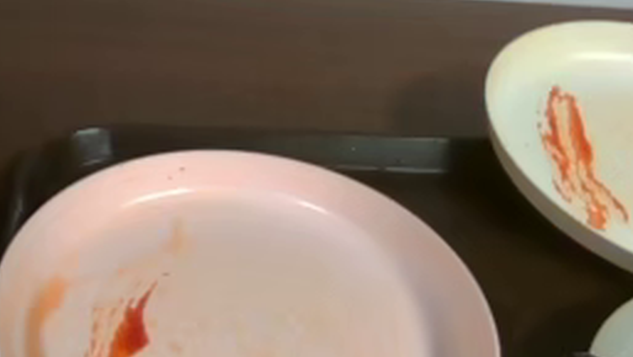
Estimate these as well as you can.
What distance is the pinkish plate at column 245, row 328 from the camera at? Round it. Tell me briefly. -> Maybe 13 inches.
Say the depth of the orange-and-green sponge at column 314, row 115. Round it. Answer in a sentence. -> I don't see the orange-and-green sponge anywhere in the frame.
